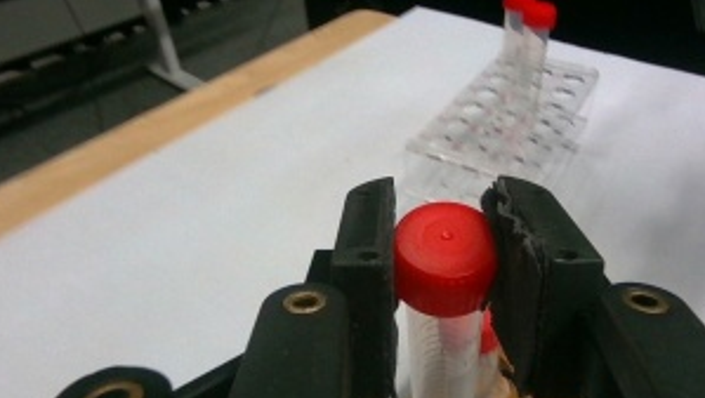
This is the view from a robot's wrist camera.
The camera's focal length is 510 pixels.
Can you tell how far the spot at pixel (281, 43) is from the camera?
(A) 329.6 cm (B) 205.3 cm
(B)
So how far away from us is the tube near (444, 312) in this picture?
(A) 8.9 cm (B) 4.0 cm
(A)
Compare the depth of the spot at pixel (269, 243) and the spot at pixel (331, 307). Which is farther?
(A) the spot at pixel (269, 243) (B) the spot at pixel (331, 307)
(A)
